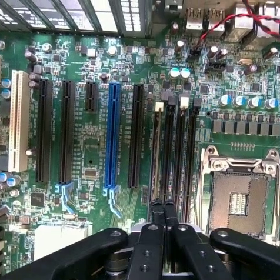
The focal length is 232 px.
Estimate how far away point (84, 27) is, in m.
0.20
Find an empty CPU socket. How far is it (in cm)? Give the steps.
Pixel: (239, 201)
Endpoints: (211, 190), (278, 194)
Apparent size = sqrt((278 - 211)^2 + (194 - 190)^2) = 67 px
Real size: about 6.3 cm
Depth = focal length * real size / apparent size = 232 * 6.3 / 67 = 21.8 cm
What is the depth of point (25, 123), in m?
0.20
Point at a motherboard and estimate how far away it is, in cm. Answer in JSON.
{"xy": [92, 170], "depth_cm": 21.0}
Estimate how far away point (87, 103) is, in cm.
19.8
